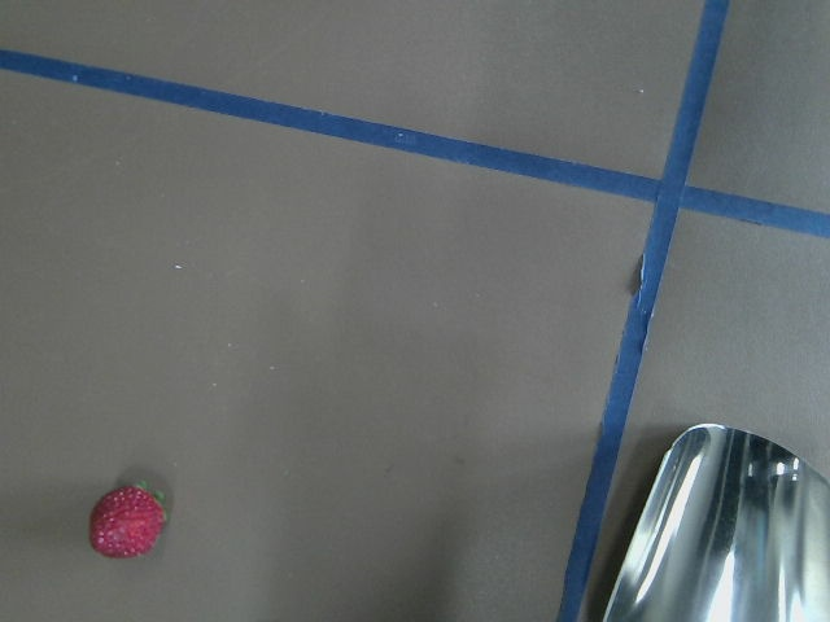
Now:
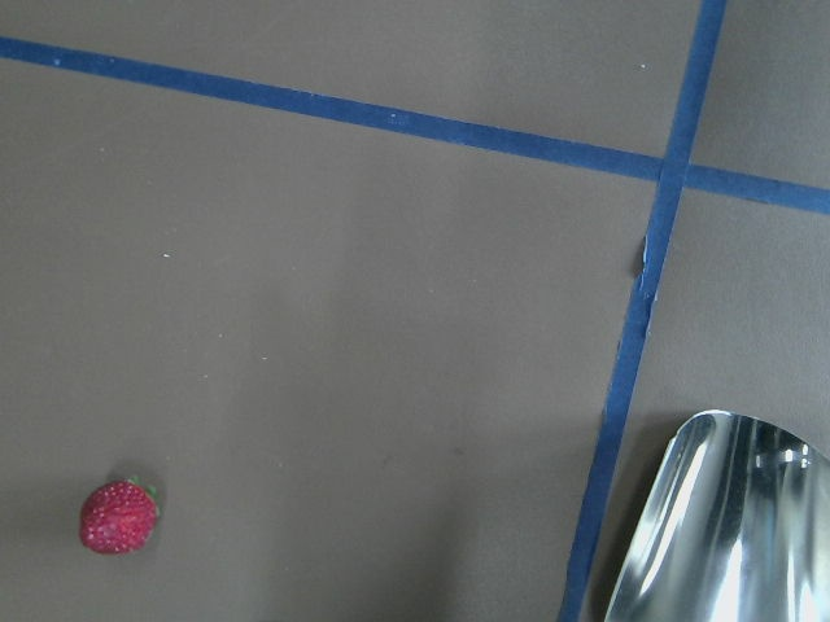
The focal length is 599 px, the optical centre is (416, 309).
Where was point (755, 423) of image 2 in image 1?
[748, 436]
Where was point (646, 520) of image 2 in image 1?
[642, 530]
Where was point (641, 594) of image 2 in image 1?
[637, 602]
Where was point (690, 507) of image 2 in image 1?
[685, 517]
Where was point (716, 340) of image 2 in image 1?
[711, 355]
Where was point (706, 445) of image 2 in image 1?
[700, 457]
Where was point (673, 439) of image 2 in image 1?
[669, 451]
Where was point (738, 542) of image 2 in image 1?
[731, 552]
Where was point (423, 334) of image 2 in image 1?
[427, 347]
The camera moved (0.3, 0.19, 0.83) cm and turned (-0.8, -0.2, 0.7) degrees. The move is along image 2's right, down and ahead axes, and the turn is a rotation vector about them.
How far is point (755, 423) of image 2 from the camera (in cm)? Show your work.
In image 1: (748, 436)
Lens distortion: small
Without the rotation = (748, 436) rotated by (0.8, 0.2, -0.7) degrees = (751, 423)
Parallax in x = 751 - 755 = -4 px, too small to triangulate
Depth by eye ≈ 24.7 cm
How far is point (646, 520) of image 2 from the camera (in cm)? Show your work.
In image 1: (642, 530)
Lens distortion: small
Without the rotation = (642, 530) rotated by (0.8, 0.2, -0.7) degrees = (646, 518)
Parallax in y = 518 - 520 = -2 px, too small to triangulate
Depth by eye ≈ 25.0 cm
